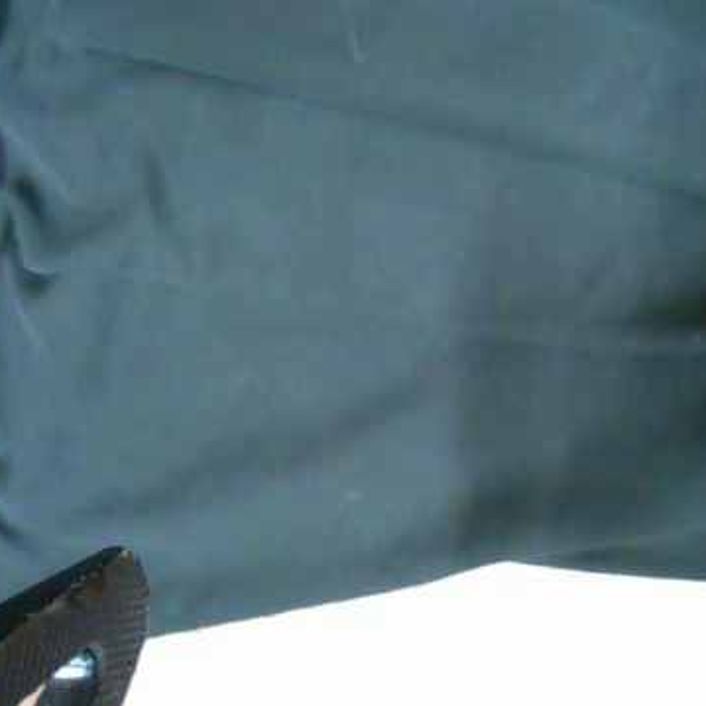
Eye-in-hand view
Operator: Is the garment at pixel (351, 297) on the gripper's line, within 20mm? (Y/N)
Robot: N
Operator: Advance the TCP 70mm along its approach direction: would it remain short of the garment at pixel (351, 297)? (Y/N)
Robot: Y
